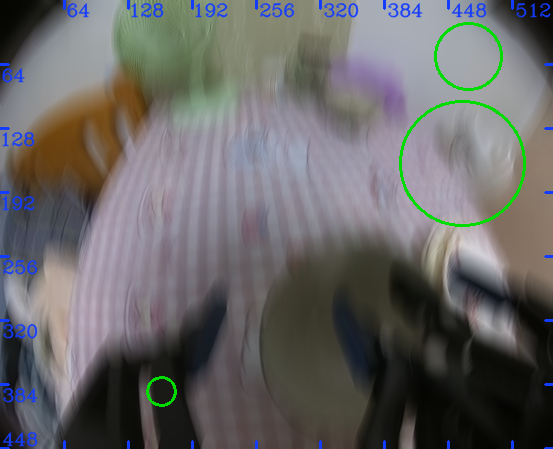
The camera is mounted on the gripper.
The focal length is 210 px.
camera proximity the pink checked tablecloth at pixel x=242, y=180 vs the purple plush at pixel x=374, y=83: the pink checked tablecloth
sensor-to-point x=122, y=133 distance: 0.491 m
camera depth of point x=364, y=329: 0.081 m
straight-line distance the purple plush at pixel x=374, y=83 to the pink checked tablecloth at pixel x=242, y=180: 0.425 m
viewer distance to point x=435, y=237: 0.205 m
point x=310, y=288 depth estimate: 0.136 m
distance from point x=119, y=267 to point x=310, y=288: 0.234 m
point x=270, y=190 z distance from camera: 0.273 m
